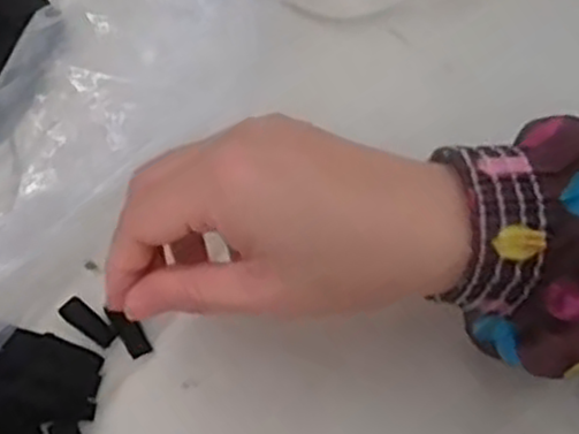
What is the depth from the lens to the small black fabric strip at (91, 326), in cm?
34.2
